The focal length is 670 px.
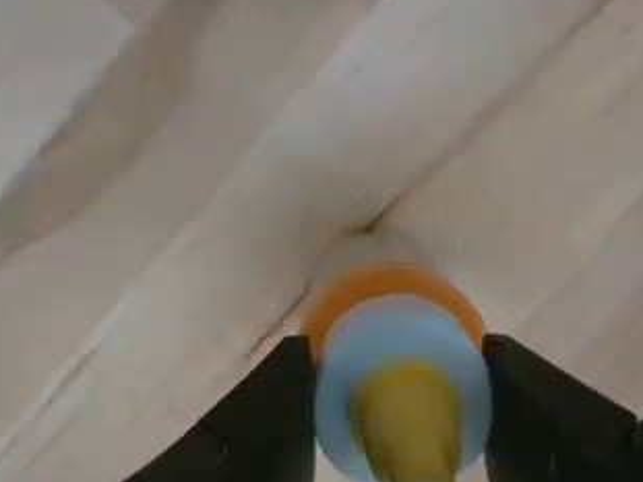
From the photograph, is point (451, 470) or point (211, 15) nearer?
point (451, 470)

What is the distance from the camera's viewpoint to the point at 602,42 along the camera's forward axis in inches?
7.12

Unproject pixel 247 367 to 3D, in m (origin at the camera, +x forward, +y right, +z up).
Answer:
(0.195, -0.021, -0.037)

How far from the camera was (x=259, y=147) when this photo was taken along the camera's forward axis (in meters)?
0.188

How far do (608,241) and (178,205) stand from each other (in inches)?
4.78

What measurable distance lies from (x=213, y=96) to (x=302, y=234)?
0.045 metres

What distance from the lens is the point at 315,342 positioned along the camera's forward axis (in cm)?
11.2

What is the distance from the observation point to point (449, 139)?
18.5 centimetres

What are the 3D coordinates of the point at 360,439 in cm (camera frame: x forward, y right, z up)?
(9.1, 0.5, -2.7)

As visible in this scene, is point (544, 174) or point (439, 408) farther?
point (544, 174)

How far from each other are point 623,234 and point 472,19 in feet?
0.239

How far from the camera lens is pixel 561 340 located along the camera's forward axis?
189 millimetres

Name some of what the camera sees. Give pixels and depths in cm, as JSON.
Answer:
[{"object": "orange-collared bottle", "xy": [397, 371], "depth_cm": 9.4}]

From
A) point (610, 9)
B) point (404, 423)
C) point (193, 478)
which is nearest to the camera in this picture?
point (193, 478)

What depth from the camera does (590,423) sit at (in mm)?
73

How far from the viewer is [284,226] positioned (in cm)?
19.0

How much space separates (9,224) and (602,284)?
0.169m

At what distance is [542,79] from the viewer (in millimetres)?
183
